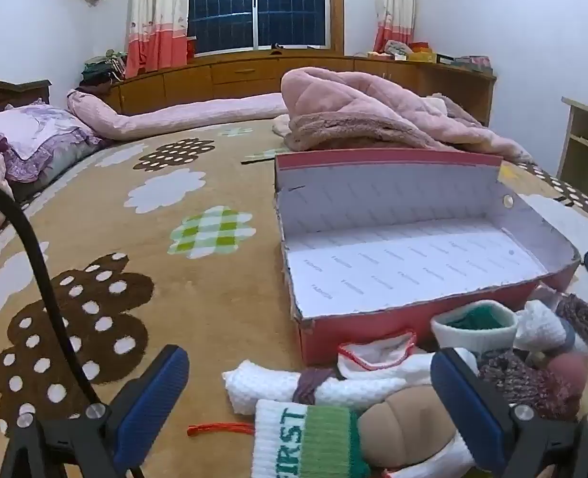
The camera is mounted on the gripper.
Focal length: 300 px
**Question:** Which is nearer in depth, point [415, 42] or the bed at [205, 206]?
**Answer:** bed at [205, 206]

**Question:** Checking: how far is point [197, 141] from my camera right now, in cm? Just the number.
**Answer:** 79.4

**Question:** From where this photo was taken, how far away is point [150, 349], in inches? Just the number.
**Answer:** 7.8

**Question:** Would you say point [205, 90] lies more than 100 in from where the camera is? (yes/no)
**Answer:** No.

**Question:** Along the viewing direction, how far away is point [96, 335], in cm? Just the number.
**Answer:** 21.0

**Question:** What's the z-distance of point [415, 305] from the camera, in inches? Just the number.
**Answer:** 6.5

